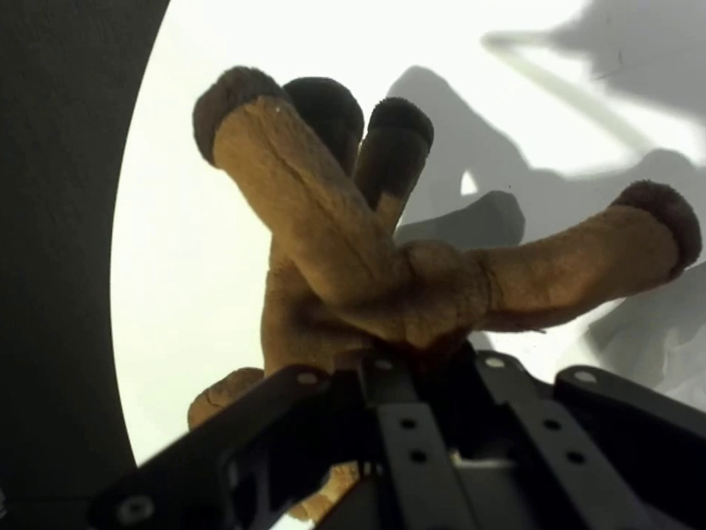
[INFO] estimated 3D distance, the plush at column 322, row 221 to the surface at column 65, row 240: 149 centimeters
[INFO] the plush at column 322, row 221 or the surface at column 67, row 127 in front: the plush at column 322, row 221
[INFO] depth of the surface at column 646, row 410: 11 centimeters
